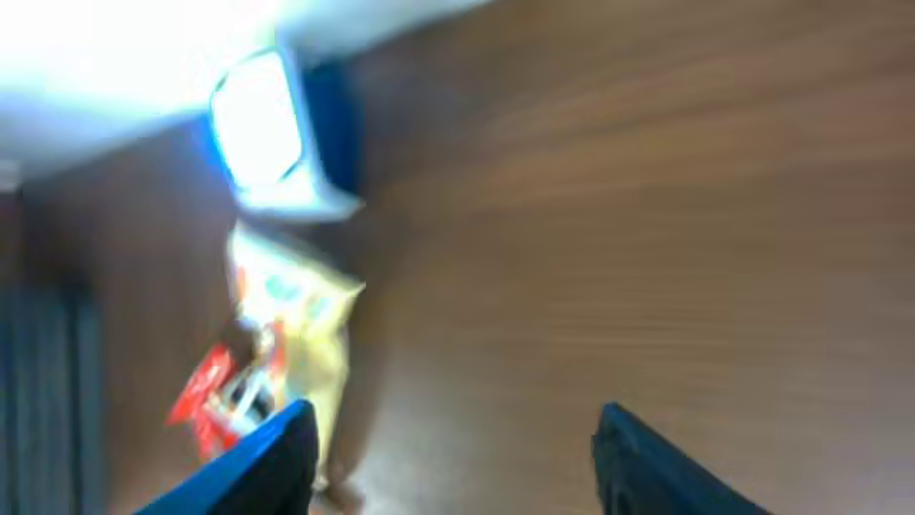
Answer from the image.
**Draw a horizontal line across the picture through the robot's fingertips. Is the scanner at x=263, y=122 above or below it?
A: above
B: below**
A

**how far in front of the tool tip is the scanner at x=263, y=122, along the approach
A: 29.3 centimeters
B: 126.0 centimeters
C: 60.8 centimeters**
A

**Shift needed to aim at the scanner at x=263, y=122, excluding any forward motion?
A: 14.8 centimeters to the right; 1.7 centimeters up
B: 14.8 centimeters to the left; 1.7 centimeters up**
B

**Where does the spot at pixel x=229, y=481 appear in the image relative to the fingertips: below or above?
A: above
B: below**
B

